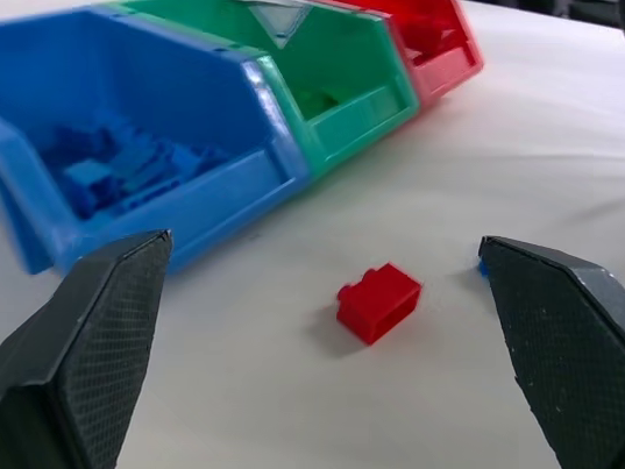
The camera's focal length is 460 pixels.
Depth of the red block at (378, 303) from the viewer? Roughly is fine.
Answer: 20cm
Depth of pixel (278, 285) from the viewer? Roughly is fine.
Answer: 22cm
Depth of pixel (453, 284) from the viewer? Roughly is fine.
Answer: 22cm
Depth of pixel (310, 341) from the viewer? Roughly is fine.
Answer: 19cm
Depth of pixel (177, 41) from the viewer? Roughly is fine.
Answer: 24cm
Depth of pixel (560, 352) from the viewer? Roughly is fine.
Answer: 8cm
